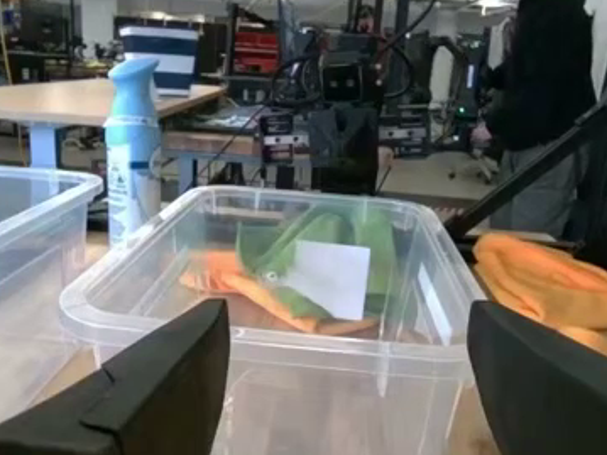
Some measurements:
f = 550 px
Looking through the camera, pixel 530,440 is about 3.3 in away.
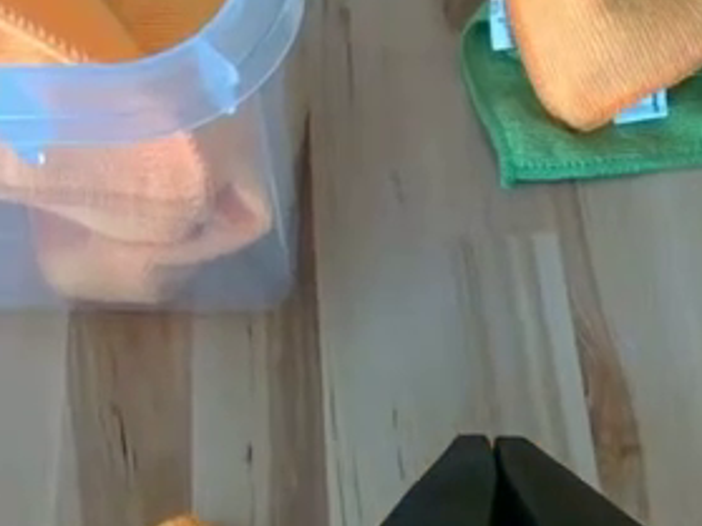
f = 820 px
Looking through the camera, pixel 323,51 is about 13.0 in away.
